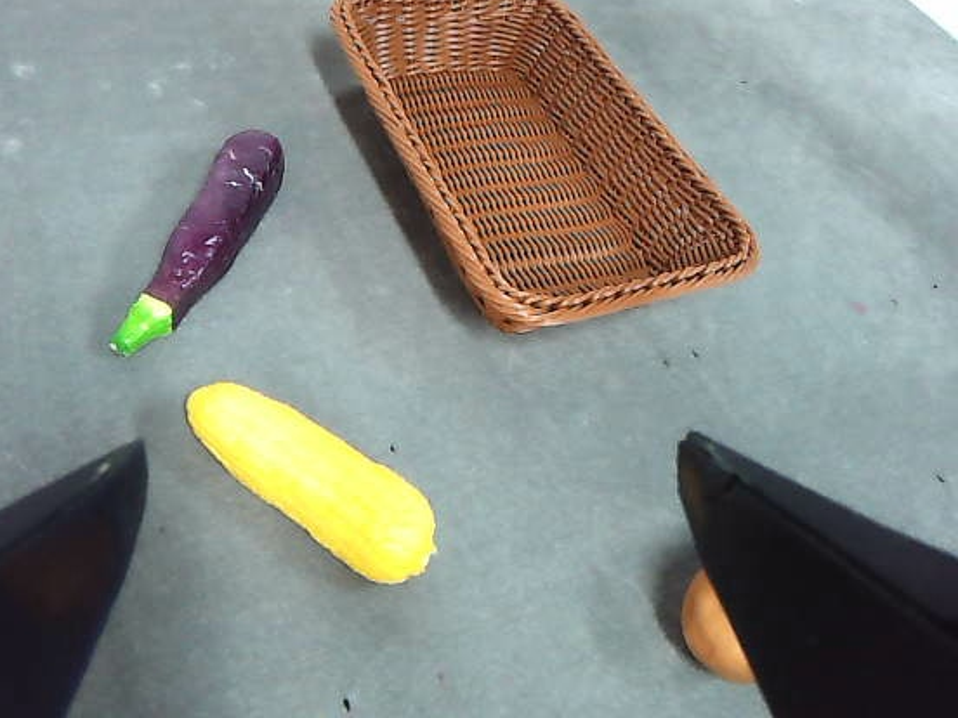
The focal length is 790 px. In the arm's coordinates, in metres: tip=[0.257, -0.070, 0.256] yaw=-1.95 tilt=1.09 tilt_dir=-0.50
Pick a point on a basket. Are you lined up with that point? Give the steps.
Basket: at (566, 202)
Going straight down, the gripper lands: below the picture
Error right in the picture ≈ 0.160 m
Error up in the picture ≈ 0.353 m
Picture right, in the arm's axes = (cos(yaw), sin(yaw)) = (cos(-1.95), sin(-1.95)) = (-0.370, -0.929)
Picture up, in the arm's axes = (-sin(yaw), cos(yaw)) = (0.929, -0.370)
Move = error right × picture right + error up × picture up = 0.160 × (-0.370, -0.929) + 0.353 × (0.929, -0.370) = (0.269, -0.279) m
Goal = tip + move = (0.257, -0.070) + (0.269, -0.279) = (0.526, -0.349) m
Length of the move = √(0.269² + (-0.279)²) = 0.388 m
Lined up (within 0.02 m)? 0.388 ≥ 0.02, so no
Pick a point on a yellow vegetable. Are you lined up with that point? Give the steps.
Yellow vegetable: at (365, 514)
Going straight down, the gripper lands: below the picture
Error right in the picture ≈ 0.021 m
Error up in the picture ≈ 0.090 m
Picture right, in the arm's axes = (cos(yaw), sin(yaw)) = (cos(-1.95), sin(-1.95)) = (-0.370, -0.929)
Picture up, in the arm's axes = (-sin(yaw), cos(yaw)) = (0.929, -0.370)
Move = error right × picture right + error up × picture up = 0.021 × (-0.370, -0.929) + 0.090 × (0.929, -0.370) = (0.076, -0.053) m
Goal = tip + move = (0.257, -0.070) + (0.076, -0.053) = (0.333, -0.123) m
Length of the move = √(0.076² + (-0.053)²) = 0.093 m
Lined up (within 0.02 m)? 0.093 ≥ 0.02, so no
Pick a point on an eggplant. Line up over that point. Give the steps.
Eggplant: at (238, 189)
Going straight down, the gripper lands: below the picture
Error right in the picture ≈ -0.059 m
Error up in the picture ≈ 0.279 m
Picture right, in the arm's axes = (cos(yaw), sin(yaw)) = (cos(-1.95), sin(-1.95)) = (-0.370, -0.929)
Picture up, in the arm's axes = (-sin(yaw), cos(yaw)) = (0.929, -0.370)
Move = error right × picture right + error up × picture up = -0.059 × (-0.370, -0.929) + 0.279 × (0.929, -0.370) = (0.281, -0.048) m
Goal = tip + move = (0.257, -0.070) + (0.281, -0.048) = (0.538, -0.118) m
Length of the move = √(0.281² + (-0.048)²) = 0.285 m
Lined up before moving (within 0.02 m)? 0.285 ≥ 0.02, so no
